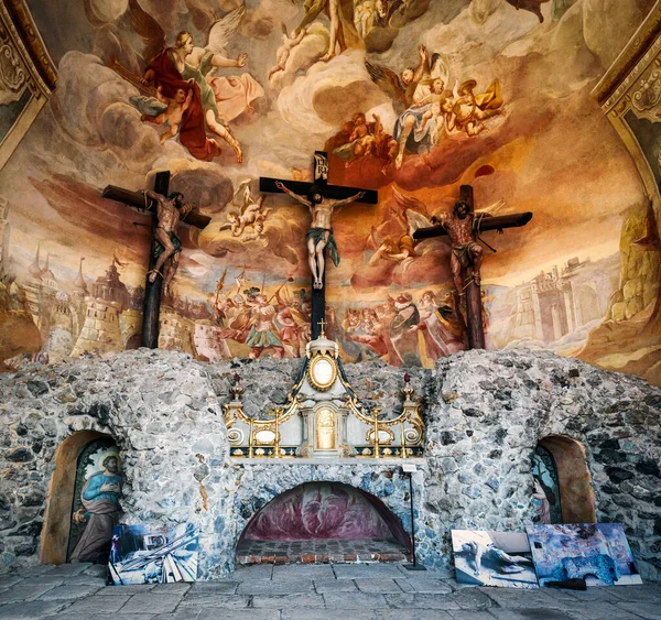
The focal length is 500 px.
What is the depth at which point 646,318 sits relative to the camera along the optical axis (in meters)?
9.64

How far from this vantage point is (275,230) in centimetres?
1378

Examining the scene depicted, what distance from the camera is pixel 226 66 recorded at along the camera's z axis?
13062mm

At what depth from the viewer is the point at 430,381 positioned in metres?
11.3

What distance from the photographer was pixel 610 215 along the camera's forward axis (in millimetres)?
10625

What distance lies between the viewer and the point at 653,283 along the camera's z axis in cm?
962

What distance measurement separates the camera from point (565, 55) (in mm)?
11461

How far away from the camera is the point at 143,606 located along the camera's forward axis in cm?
661

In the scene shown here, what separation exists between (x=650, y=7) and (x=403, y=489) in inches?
394

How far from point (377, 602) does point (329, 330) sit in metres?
7.17

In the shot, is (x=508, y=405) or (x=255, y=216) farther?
(x=255, y=216)

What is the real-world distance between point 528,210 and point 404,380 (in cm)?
539

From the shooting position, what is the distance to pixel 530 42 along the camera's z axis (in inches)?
474

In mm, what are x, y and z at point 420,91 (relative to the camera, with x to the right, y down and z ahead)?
(2444, -5939, 13500)

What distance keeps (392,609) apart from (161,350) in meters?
6.09

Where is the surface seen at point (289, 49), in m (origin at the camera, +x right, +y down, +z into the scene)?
(-1.10, -6.98, 13.26)

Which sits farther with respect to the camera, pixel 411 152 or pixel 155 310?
pixel 411 152

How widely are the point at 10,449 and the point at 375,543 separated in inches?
275

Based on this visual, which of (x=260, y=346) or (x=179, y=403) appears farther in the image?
(x=260, y=346)

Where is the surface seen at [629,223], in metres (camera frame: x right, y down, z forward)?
(6.18, -1.80, 10.25)

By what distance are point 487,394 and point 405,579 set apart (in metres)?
3.39

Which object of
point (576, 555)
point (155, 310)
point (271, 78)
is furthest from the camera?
point (271, 78)

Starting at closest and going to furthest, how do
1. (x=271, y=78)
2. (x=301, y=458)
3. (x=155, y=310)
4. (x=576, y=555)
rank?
(x=576, y=555) → (x=301, y=458) → (x=155, y=310) → (x=271, y=78)
